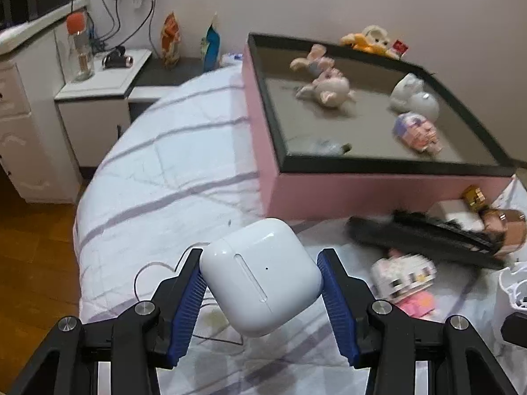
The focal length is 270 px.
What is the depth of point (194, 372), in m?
0.115
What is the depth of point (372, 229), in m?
0.170
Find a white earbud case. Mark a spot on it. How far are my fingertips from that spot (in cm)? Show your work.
Where the fingertips would meet: at (259, 256), depth ≈ 13.1 cm
White earbud case: at (262, 278), depth ≈ 9.6 cm
Forward = object depth - fingertip depth = 9.6 - 13.1 = -3.5 cm
Right of the fingertips ≈ 0.1 cm
Down from the fingertips ≈ 0.0 cm
Straight-line distance = sqrt(forward^2 + right^2 + down^2) = sqrt((-3.5)^2 + 0.1^2 + 0.0^2) = 3.5 cm
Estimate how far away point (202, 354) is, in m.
0.123
